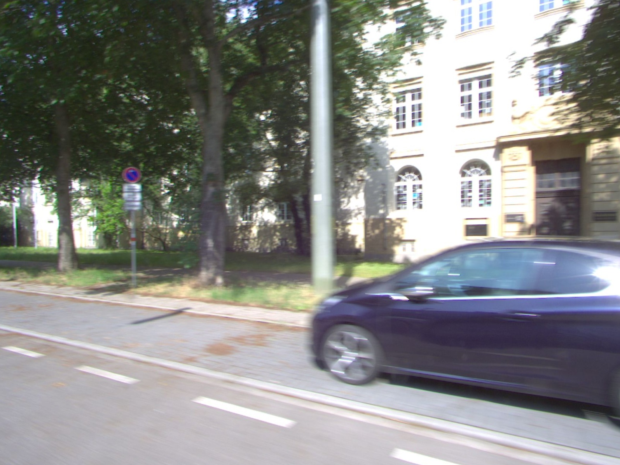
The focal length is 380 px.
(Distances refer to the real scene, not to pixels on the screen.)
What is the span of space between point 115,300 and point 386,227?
1407 centimetres

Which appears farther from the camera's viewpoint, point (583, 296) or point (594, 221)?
point (594, 221)

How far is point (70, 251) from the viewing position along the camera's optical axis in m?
14.1

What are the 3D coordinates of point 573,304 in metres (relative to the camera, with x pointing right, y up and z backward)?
(2.07, -0.54, -2.93)

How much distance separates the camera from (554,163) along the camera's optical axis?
16.6 m

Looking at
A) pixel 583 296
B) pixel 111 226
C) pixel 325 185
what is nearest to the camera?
pixel 583 296

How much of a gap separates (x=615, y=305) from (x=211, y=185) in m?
9.20

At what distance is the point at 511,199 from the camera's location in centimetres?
1668

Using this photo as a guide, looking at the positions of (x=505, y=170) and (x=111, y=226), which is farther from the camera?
(x=111, y=226)

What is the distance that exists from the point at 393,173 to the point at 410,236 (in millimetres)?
3351

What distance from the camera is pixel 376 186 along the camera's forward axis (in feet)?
67.0

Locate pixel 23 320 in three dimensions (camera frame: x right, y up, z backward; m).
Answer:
(-5.41, -1.60, -7.36)

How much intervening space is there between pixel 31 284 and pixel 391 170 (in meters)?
15.9

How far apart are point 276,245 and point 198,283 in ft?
71.6

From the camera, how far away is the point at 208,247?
10251 millimetres

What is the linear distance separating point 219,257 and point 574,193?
1520 cm

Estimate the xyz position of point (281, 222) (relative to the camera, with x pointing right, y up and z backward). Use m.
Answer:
(-2.36, 0.75, -31.93)

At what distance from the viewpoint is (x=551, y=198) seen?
16694mm

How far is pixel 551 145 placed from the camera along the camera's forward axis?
16.5 m

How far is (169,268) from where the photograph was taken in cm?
1589

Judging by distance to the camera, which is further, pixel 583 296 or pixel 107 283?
pixel 107 283

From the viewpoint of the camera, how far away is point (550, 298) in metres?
3.06

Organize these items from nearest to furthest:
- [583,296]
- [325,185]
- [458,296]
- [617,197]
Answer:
1. [583,296]
2. [458,296]
3. [325,185]
4. [617,197]
